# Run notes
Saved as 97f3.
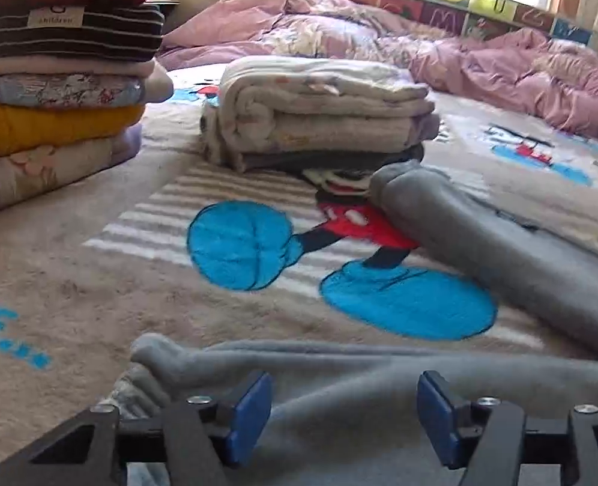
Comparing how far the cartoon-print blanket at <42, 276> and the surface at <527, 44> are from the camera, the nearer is the cartoon-print blanket at <42, 276>.
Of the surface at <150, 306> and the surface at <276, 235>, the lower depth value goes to the surface at <150, 306>.
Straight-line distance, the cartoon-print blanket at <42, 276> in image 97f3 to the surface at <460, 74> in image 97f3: 133.5 centimeters.
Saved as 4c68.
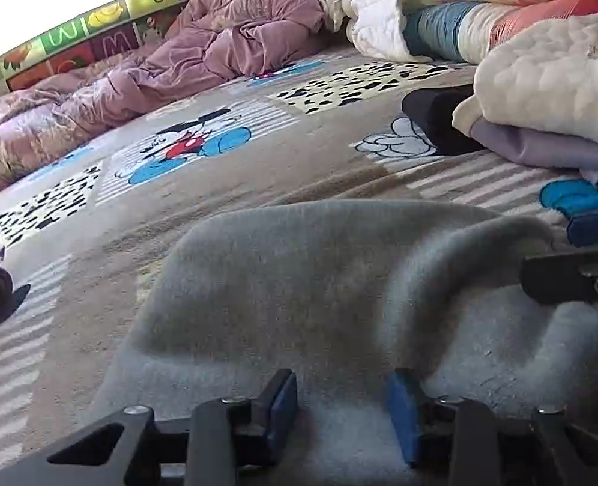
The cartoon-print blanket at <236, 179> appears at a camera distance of 45.3 centimeters.
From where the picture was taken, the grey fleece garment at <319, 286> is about 16.8 centimeters away.
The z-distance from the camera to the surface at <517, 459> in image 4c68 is 7.8 centimeters.
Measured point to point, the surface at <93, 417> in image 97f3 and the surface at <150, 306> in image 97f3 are 14.6 centimeters apart.
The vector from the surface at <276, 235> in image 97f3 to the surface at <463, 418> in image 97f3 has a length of 23.5 centimeters.
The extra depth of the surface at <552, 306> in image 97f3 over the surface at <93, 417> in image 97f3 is 16.1 centimeters.
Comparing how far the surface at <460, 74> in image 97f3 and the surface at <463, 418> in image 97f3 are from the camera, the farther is the surface at <460, 74> in image 97f3.
